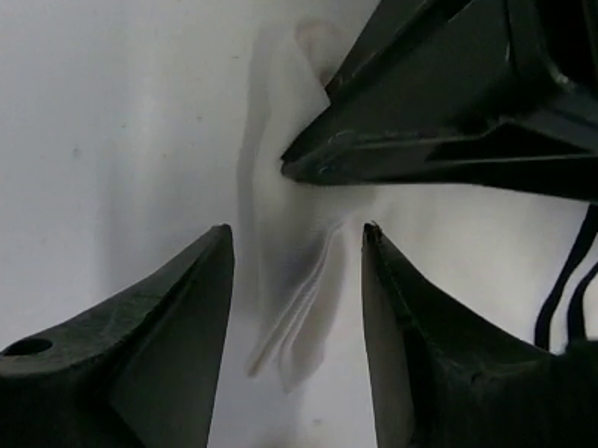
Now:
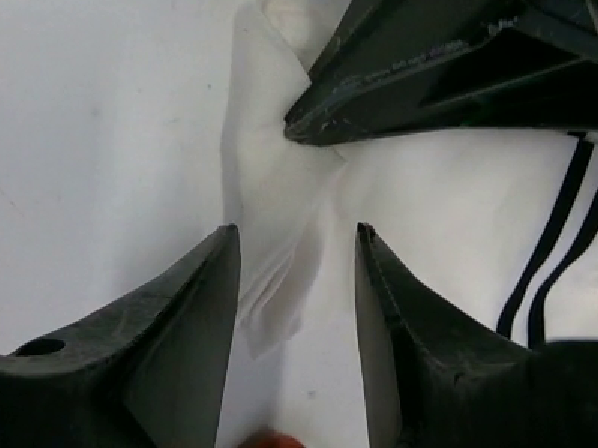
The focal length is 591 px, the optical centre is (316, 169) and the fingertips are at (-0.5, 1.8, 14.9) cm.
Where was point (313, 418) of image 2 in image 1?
[321, 444]
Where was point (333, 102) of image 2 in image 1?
[328, 151]
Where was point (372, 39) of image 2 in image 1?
[370, 93]
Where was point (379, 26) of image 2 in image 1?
[379, 79]
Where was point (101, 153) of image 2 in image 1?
[87, 196]
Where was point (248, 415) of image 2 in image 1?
[252, 446]
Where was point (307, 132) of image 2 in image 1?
[304, 174]
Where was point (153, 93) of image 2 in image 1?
[140, 130]
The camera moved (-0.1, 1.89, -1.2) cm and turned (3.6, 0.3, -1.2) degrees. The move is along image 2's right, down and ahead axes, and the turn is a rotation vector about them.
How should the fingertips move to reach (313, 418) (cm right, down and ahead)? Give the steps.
Same point in image 1: (321, 444)
Lens distortion: small
With the camera's turn undone = (321, 444) rotated by (-3.6, -0.3, 1.2) degrees = (312, 491)
Parallax in y = 491 − 418 = 73 px
Pixels from centre = 491 − 169 = 322 px
Depth = (focal length × move down − pixels from centre × move ahead) ÷ parallax = (591 × 1.89 − 322 × (-1.2)) ÷ 73 = (1116.99 − (-386.4)) ÷ 73 = 1503.39 ÷ 73 = 20.6 cm
Right of the camera = (x − centre x) × depth ÷ focal length = (313 − 316) × 20.6 ÷ 591 = -0.1 cm
Down from the camera = (y − centre y) × depth ÷ focal length = (418 − 169) × 20.6 ÷ 591 = 8.7 cm
From the fingertips = (right, down, depth) − fingertips = (-0.1, 8.7, 20.6) − (-0.5, 1.8, 14.9) = (0.4, 6.9, 5.7) cm
Would the fingertips close on that exact spot? no
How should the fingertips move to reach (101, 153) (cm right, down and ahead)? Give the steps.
Same point in image 1: (87, 196)
Lens distortion: small
With the camera's turn undone = (87, 196) rotated by (-3.6, -0.3, 1.2) degrees = (81, 229)
Parallax in y = 229 − 153 = 76 px
Pixels from centre = 229 − 169 = 60 px
Depth = (focal length × move down − pixels from centre × move ahead) ÷ parallax = (591 × 1.89 − 60 × (-1.2)) ÷ 76 = (1116.99 − (-72)) ÷ 76 = 1188.99 ÷ 76 = 15.6 cm
Right of the camera = (x − centre x) × depth ÷ focal length = (101 − 316) × 15.6 ÷ 591 = -5.7 cm
Down from the camera = (y − centre y) × depth ÷ focal length = (153 − 169) × 15.6 ÷ 591 = -0.4 cm
From the fingertips = (right, down, depth) − fingertips = (-5.7, -0.4, 15.6) − (-0.5, 1.8, 14.9) = (-5.2, -2.2, 0.7) cm
Would the fingertips close on that exact spot? no
